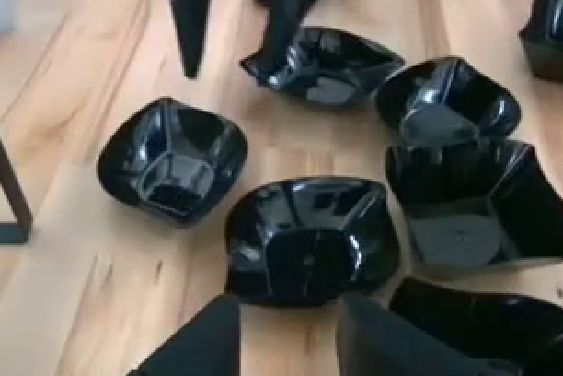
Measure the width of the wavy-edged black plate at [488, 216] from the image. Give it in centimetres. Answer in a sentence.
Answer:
The real-world width of the wavy-edged black plate at [488, 216] is close to 8.1 cm.
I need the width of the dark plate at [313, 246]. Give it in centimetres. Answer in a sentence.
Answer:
A grasp on the dark plate at [313, 246] requires a jaw opening of about 9.1 cm.
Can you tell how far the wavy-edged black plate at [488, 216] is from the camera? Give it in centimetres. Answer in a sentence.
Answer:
The wavy-edged black plate at [488, 216] has a depth from the camera of 34.2 cm.
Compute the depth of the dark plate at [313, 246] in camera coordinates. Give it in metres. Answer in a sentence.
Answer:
Along the camera's viewing axis, the dark plate at [313, 246] is 0.315 m out.
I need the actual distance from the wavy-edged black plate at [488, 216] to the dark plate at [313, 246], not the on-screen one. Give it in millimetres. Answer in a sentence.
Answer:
A straight line from the wavy-edged black plate at [488, 216] to the dark plate at [313, 246] would be 109 mm long.
